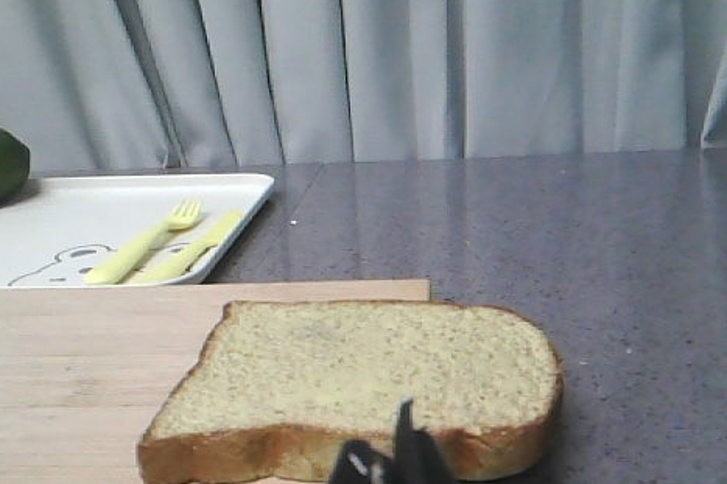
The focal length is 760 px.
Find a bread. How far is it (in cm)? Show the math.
Location: (366, 374)
Edges: (168, 396), (562, 385)
Span in the image = √((562 - 168)² + (396 - 385)²) = 394 px
True span ≈ 14.0 cm
Depth = focal length · true span / span in the image = 760 · 14.0 / 394 = 27.0 cm
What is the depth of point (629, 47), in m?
0.688
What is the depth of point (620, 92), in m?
0.710
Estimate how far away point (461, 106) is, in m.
0.760
